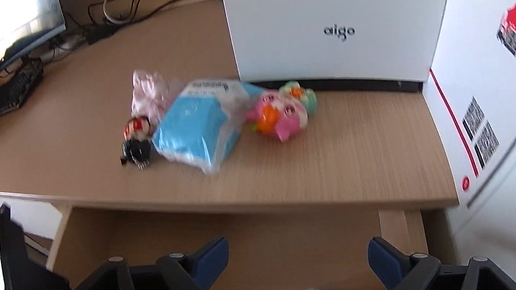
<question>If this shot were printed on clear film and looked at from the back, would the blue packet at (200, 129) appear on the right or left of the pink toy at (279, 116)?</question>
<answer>right</answer>
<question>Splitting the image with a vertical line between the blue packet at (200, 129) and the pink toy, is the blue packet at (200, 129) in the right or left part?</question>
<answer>left</answer>
